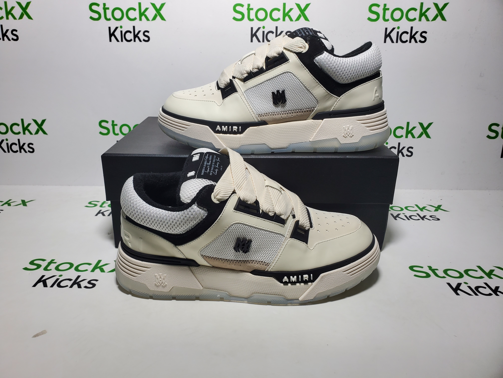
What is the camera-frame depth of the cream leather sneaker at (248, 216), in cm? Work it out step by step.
Edges: (120, 230), (377, 242)
Actual size across the line of sight ≈ 28.8 cm
Size in pixels = √((377 - 120)² + (242 - 230)²) = 257 px
Focal length ≈ 380 px
Depth = focal length · actual size / size in pixels = 380 · 28.8 / 257 = 42.6 cm
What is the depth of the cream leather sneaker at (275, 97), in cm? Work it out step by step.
Edges: (159, 113), (385, 109)
Actual size across the line of sight ≈ 29.2 cm
Size in pixels = √((385 - 159)² + (113 - 109)²) = 226 px
Depth = focal length · actual size / size in pixels = 380 · 29.2 / 226 = 49.1 cm
